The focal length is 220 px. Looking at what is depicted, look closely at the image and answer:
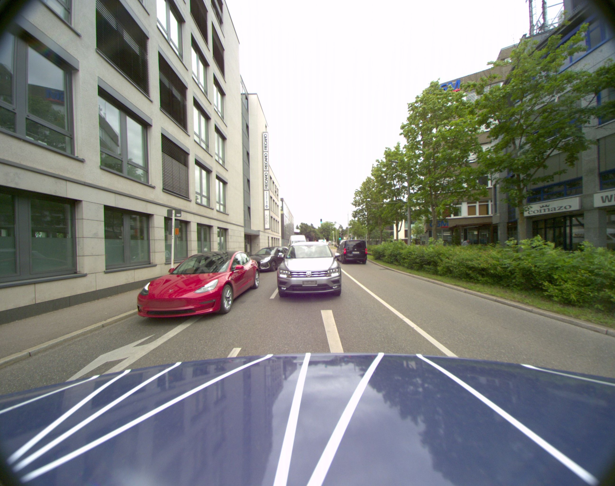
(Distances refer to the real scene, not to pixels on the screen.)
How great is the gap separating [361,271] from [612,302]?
940 centimetres

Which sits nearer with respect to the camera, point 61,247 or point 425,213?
point 61,247

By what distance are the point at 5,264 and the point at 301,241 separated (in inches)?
898

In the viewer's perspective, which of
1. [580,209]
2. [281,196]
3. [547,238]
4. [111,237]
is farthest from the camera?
[281,196]

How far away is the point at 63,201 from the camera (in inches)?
214

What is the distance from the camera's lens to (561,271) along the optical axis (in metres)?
4.87

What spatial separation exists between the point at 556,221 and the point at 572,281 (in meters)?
21.2

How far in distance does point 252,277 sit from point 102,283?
4.30 m

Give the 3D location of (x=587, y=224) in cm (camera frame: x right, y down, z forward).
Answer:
(1535, -114, 1189)

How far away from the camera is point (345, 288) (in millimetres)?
8038

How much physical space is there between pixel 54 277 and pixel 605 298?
12314 mm

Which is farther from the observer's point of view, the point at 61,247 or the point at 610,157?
the point at 610,157

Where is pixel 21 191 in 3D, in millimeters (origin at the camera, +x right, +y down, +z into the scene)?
(-6127, -1145, 4609)

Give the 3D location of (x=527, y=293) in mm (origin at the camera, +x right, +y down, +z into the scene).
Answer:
(5692, 1244, 5613)

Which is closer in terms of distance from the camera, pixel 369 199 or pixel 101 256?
pixel 101 256

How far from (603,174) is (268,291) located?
58.8 feet

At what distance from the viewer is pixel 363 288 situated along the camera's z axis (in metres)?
7.94

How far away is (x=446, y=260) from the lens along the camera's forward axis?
8.83 metres

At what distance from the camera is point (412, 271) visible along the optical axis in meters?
11.5

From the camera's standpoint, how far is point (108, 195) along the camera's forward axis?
21.7ft

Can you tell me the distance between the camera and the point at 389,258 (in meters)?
14.9

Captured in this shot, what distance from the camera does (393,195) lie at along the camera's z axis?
89.2ft

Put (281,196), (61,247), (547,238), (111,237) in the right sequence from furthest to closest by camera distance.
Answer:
(281,196) > (547,238) > (111,237) > (61,247)
